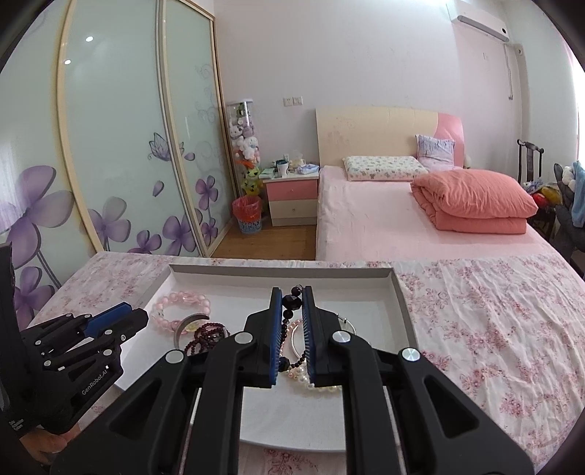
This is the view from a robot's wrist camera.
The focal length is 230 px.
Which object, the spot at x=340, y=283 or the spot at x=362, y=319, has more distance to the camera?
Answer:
The spot at x=340, y=283.
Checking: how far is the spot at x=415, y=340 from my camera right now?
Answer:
6.5 in.
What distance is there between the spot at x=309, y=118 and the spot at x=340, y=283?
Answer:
76.5 in.
